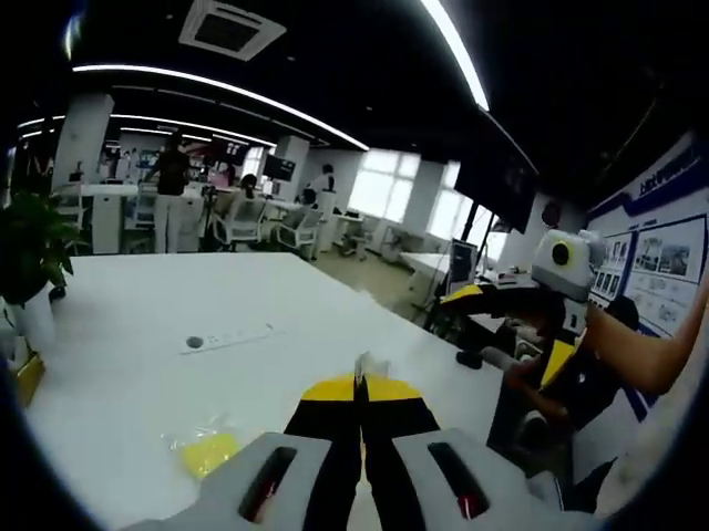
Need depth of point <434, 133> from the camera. approx. 388 cm
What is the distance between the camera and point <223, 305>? approx. 58 cm
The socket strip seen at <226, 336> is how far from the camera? approx. 47 cm
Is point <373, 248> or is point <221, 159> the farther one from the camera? point <373, 248>
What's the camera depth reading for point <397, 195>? approx. 534 cm
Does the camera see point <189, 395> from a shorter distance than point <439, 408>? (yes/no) yes
